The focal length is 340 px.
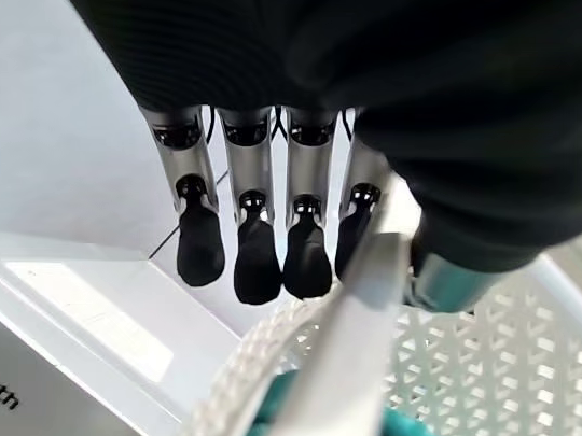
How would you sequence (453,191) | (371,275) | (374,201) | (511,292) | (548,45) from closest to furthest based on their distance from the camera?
(548,45), (453,191), (371,275), (374,201), (511,292)

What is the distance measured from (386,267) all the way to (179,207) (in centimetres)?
8.2

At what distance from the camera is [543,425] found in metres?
0.188

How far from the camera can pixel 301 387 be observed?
2.83 inches

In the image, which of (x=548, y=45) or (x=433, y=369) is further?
(x=433, y=369)

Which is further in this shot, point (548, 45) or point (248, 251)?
point (248, 251)

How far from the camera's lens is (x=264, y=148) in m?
0.129

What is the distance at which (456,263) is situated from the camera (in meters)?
0.083

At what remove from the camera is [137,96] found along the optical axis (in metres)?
0.083

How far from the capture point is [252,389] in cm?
10.7

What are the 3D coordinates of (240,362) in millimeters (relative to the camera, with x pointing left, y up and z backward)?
(22, -65, -145)

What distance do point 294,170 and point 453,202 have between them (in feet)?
0.257

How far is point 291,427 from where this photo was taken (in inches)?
2.55

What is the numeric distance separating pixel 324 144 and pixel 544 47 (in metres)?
0.078

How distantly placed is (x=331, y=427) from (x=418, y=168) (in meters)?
0.055

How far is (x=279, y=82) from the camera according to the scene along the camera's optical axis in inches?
2.92

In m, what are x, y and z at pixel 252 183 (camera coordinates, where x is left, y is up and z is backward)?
(0.016, 0.014, -0.139)

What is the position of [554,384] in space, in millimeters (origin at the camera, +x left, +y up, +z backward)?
(-148, -94, -185)

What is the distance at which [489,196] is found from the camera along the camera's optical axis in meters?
0.063

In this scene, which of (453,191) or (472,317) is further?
(472,317)

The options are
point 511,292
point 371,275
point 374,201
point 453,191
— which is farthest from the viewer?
point 511,292

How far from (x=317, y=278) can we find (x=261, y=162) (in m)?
0.050

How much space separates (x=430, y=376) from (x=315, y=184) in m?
0.150
